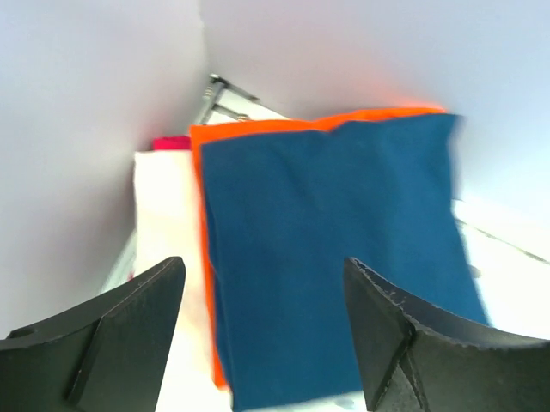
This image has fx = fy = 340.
**Estimate the depth separation of point (202, 384) relative to point (19, 66).
(A) 4.3 in
(B) 6.5 in**
A

**Estimate the depth separation of point (326, 250) relative to point (382, 338).
(A) 13.9 in
(B) 6.8 in
(C) 9.7 in**
B

**Which is at less depth: point (442, 38) or point (348, 190)?
(A) point (442, 38)
(B) point (348, 190)**
A

**Point (455, 339) is how far from the camera?
(A) 9.7 in
(B) 6.2 in
(C) 2.5 in
(D) 3.9 in**
C

